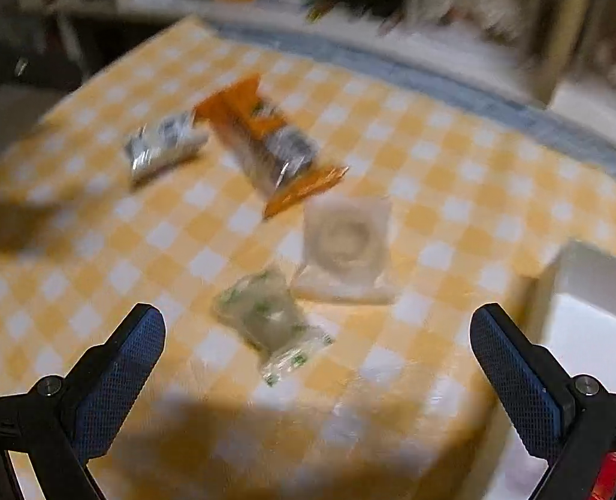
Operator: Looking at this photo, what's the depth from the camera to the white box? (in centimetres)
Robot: 18
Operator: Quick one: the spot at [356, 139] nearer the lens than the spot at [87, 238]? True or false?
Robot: false
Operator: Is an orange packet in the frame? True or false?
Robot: true
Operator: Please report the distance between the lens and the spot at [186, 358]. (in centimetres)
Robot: 19
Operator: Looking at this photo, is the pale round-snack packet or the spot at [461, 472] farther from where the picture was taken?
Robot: pale round-snack packet
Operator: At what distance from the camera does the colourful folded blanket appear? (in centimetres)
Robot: not in view
